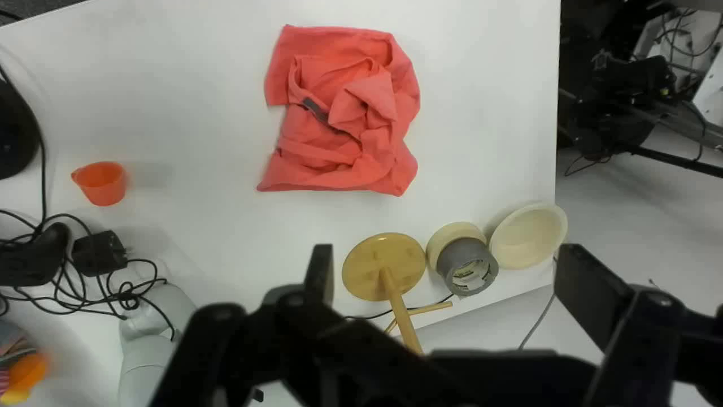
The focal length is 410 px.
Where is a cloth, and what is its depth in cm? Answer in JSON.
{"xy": [340, 75], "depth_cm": 55.2}
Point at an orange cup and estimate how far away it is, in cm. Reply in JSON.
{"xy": [101, 180], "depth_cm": 58.5}
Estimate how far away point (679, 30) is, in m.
1.163
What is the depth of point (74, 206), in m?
0.614
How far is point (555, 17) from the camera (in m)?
0.606
